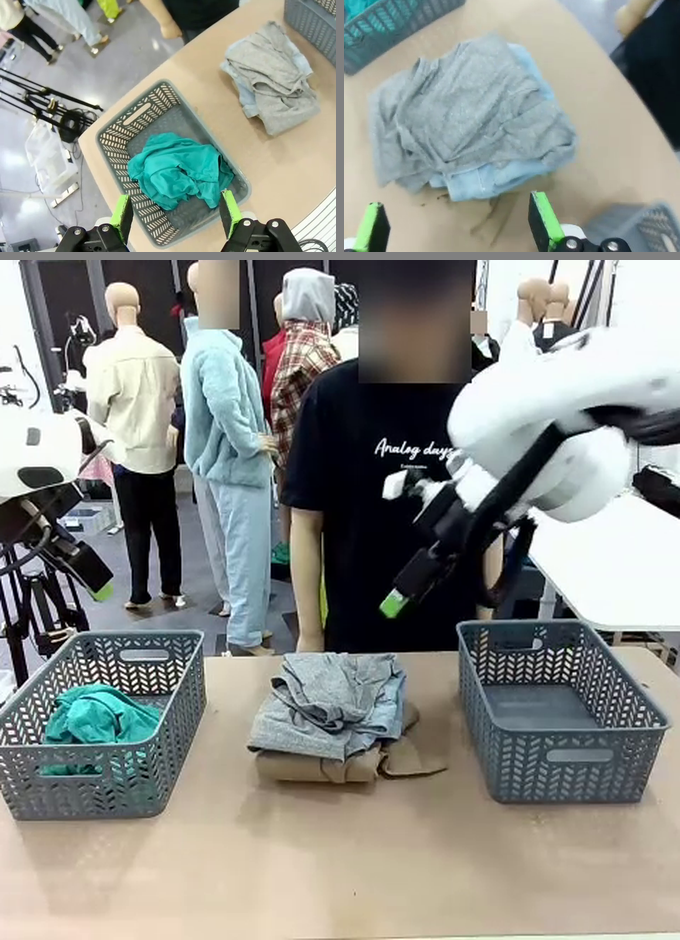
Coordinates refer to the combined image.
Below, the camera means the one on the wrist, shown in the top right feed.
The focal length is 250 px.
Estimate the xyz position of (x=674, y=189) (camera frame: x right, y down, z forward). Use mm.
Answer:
(285, 107, 365)

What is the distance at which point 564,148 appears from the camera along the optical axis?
0.283 metres

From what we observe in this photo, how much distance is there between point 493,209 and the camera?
36.3 cm

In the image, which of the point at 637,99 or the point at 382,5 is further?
the point at 637,99

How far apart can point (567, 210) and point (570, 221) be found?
1.8cm

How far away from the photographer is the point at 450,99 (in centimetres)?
29.0

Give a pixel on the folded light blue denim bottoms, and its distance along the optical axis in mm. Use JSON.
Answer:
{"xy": [495, 174], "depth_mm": 300}

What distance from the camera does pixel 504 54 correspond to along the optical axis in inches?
11.62

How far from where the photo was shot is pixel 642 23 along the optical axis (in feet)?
1.493

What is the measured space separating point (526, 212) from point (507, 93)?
0.189 m

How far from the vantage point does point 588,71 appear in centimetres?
41.8

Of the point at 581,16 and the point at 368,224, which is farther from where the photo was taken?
the point at 581,16

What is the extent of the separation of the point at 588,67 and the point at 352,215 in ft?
1.654

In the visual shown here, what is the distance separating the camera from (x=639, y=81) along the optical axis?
491mm

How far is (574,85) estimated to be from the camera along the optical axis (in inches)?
16.22

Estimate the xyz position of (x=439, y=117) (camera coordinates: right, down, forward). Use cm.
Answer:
(-8.6, -1.1, 29.1)

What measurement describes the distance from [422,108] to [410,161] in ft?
0.228
